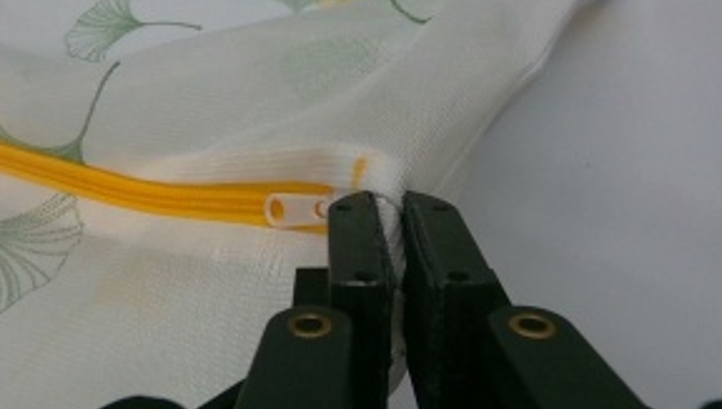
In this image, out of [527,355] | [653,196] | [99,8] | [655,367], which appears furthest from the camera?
[99,8]

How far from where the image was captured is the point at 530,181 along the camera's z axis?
19.5 centimetres

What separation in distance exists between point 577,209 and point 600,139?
0.04 m

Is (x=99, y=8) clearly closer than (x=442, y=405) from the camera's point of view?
No

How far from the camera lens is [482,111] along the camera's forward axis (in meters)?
0.15

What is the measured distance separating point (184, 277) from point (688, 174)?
175 mm

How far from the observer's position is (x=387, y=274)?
0.261ft

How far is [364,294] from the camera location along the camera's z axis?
0.08 metres

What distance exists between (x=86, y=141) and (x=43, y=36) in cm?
9.6

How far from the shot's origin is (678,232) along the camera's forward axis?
0.598 feet

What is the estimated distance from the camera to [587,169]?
197 mm

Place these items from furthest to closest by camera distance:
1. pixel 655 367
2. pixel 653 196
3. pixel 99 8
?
pixel 99 8 → pixel 653 196 → pixel 655 367

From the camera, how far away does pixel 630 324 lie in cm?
16.5

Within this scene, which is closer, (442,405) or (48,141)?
(442,405)

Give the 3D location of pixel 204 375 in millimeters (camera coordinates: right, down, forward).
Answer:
(-40, 43, 137)

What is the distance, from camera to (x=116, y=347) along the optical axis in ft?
0.51

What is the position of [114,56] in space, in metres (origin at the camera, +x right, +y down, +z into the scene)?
(-0.109, -0.066, 0.237)

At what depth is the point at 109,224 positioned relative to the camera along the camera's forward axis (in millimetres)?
176

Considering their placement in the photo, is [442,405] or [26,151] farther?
[26,151]

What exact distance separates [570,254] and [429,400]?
0.379 ft

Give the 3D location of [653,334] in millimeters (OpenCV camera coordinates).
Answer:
(86, 38, 163)

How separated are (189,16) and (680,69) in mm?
215

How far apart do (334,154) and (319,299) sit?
0.05 m
